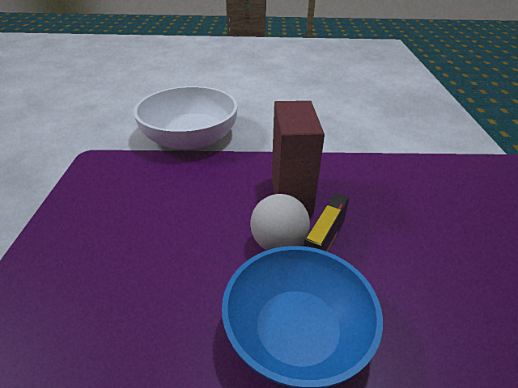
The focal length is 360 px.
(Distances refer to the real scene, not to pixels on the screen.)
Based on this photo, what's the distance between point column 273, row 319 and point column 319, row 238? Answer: 61 mm.
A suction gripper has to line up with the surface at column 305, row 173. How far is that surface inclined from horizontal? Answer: 90°.
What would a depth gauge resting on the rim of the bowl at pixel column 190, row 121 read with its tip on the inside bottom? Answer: 27 mm.
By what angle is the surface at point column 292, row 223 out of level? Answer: 49°.
